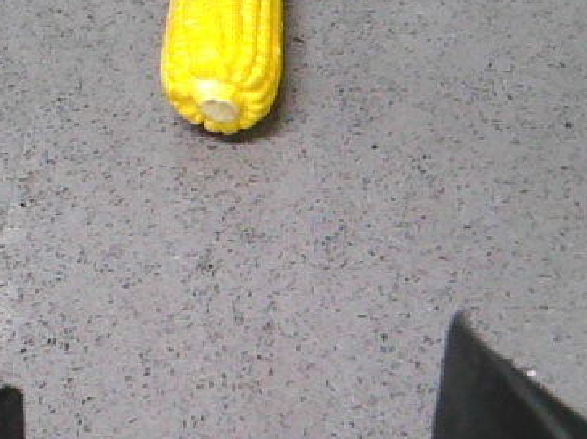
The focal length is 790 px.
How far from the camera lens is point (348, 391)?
0.283m

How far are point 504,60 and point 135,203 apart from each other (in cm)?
18.5

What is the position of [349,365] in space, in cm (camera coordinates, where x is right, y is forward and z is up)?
(2.0, 28.9, -5.2)

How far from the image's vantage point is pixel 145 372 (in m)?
0.284

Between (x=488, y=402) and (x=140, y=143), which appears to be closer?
(x=488, y=402)

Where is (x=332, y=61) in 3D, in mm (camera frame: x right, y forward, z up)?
(18, 379, 75)

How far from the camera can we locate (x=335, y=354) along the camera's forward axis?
29.1cm

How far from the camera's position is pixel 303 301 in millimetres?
303

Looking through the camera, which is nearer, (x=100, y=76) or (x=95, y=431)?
(x=95, y=431)

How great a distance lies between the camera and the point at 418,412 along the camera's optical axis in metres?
0.280

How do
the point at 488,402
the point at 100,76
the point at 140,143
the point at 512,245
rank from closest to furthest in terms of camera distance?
the point at 488,402
the point at 512,245
the point at 140,143
the point at 100,76

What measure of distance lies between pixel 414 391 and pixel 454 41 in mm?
182

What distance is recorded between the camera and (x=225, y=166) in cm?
34.1

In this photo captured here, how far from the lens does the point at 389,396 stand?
0.929 feet

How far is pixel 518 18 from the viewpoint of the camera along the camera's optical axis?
398mm

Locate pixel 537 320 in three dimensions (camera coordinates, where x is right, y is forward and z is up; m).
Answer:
(0.088, 0.303, -0.037)

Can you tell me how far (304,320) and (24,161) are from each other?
5.61 inches

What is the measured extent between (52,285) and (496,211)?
0.589 ft

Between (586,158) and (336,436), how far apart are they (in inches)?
6.45

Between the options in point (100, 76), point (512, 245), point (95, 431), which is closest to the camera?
point (95, 431)

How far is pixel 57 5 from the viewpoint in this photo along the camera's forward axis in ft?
1.307

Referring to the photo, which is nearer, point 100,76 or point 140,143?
point 140,143
